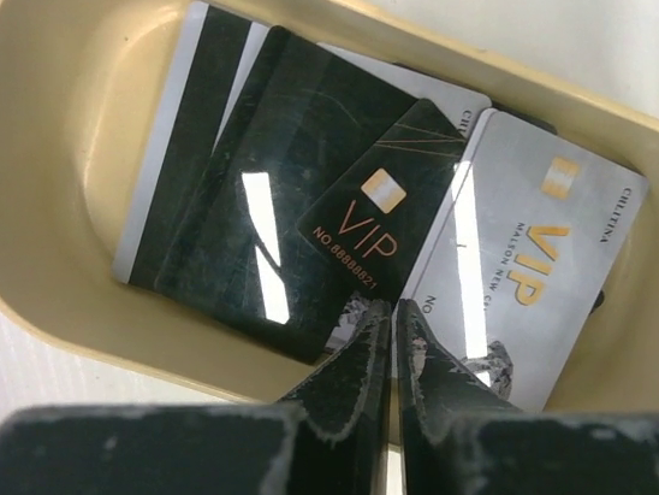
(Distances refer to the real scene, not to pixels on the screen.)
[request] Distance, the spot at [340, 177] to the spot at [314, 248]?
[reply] 2.2 centimeters.
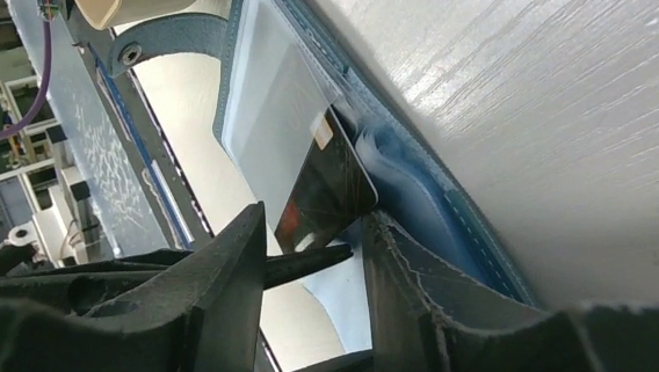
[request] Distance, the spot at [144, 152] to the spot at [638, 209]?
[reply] 35.6 centimeters.
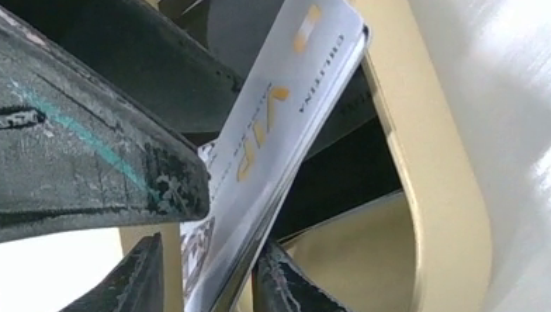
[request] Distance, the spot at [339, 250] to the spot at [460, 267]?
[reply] 5.3 centimeters.
